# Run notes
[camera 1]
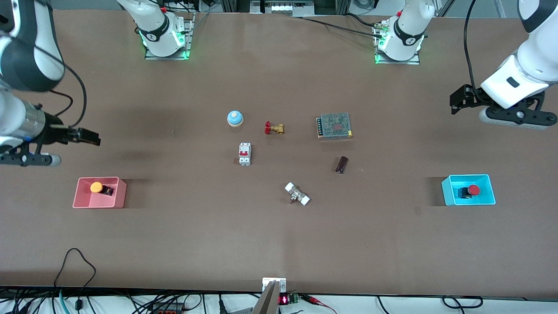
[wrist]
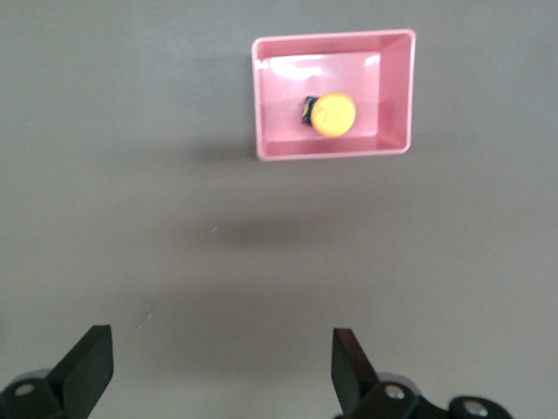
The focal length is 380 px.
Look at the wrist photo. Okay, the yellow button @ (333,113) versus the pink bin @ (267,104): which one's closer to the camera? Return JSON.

{"answer": "yellow button"}

